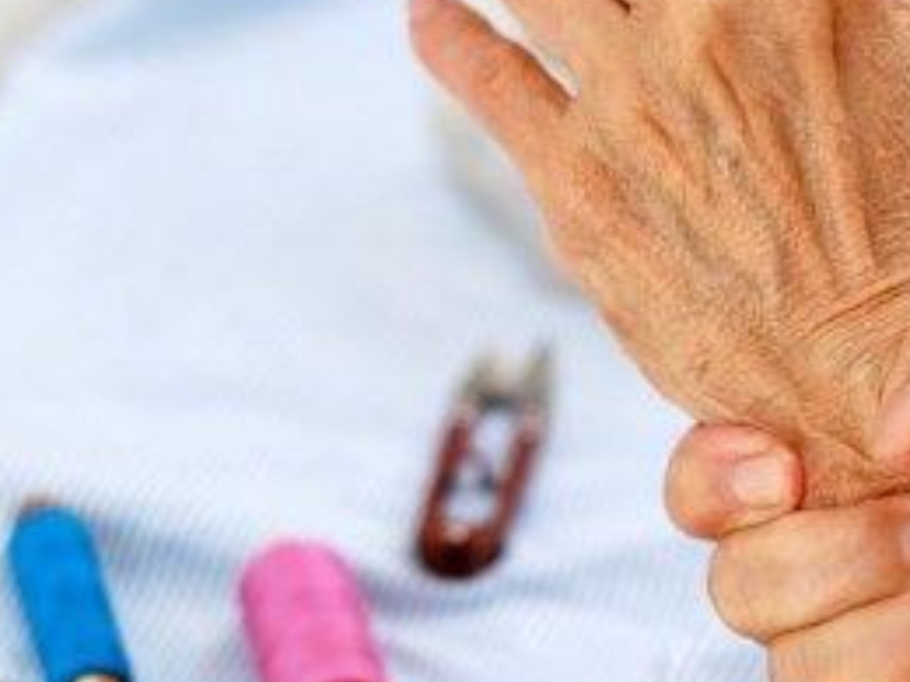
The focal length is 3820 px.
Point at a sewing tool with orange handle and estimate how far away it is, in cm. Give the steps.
Location: (484, 463)
Endpoints: (446, 575), (540, 347)
Span in pixels = √((540 − 446)² + (575 − 347)²) = 247 px
Physical span ≈ 6.2 cm
Depth = focal length × physical span ÷ span in pixels = 3820 × 6.2 ÷ 247 = 95.9 cm
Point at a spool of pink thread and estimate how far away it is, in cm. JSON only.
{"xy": [316, 659], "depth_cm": 86.8}
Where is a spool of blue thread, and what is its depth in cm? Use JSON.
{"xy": [71, 620], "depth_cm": 88.0}
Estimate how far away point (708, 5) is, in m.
0.83
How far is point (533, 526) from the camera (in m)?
0.94
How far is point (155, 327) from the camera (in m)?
1.00
